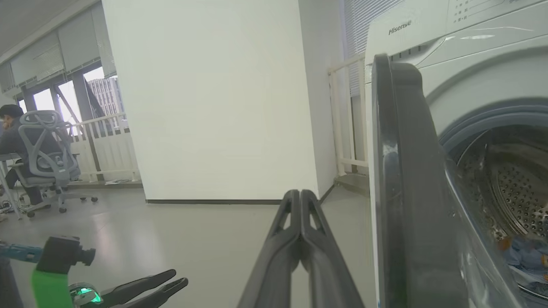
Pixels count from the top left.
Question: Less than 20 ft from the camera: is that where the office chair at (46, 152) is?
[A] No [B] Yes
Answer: [B] Yes

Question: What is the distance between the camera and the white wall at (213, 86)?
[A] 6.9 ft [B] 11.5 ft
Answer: [A] 6.9 ft

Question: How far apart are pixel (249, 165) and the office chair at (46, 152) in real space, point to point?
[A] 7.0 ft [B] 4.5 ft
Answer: [A] 7.0 ft

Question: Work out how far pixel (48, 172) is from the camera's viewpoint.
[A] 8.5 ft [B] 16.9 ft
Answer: [A] 8.5 ft

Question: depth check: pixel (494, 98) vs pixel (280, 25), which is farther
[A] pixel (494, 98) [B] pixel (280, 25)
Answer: [B] pixel (280, 25)

